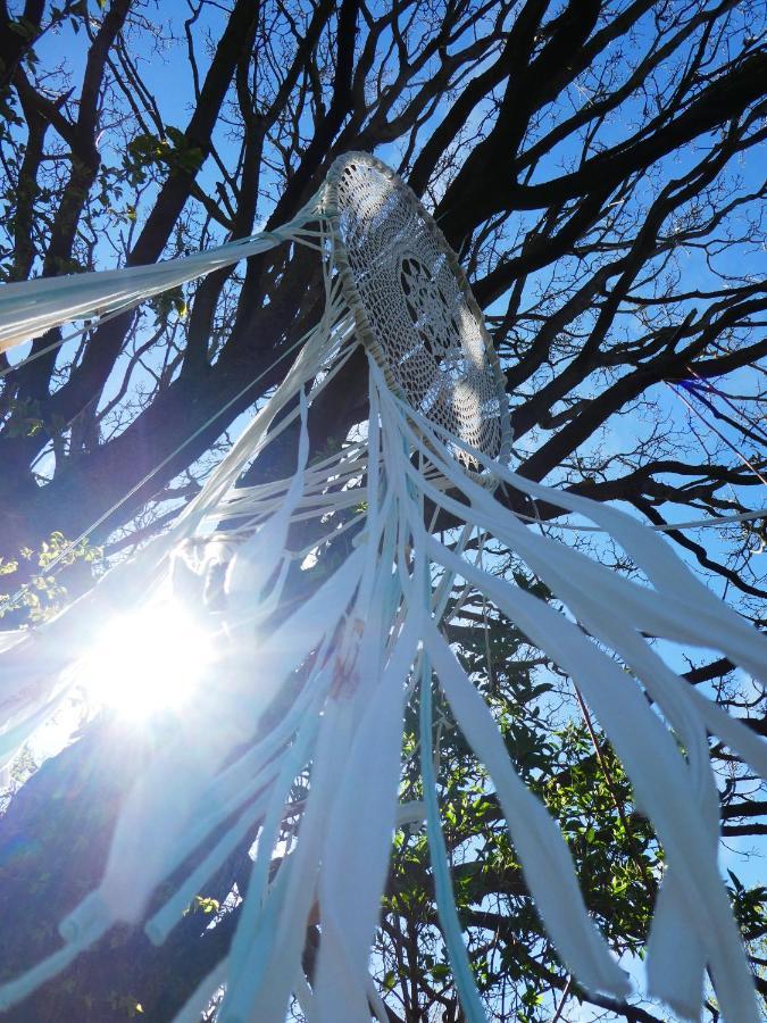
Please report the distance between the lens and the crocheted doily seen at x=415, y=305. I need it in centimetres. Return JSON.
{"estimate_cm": 123.9}
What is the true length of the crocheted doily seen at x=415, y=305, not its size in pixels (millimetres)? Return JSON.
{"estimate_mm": 420}
